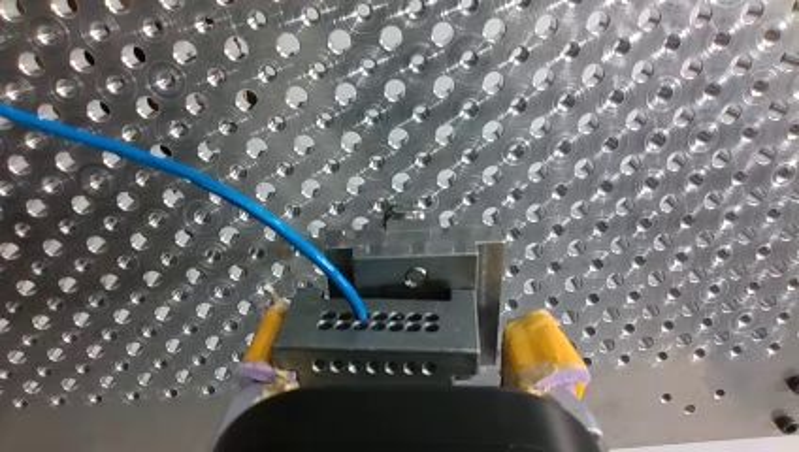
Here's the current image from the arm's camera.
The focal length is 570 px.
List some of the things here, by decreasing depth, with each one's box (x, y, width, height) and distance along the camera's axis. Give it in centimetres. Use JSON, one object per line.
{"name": "gray metal bracket", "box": [273, 232, 228, 152], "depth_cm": 12.7}
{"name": "gray terminal block", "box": [273, 290, 208, 96], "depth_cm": 11.9}

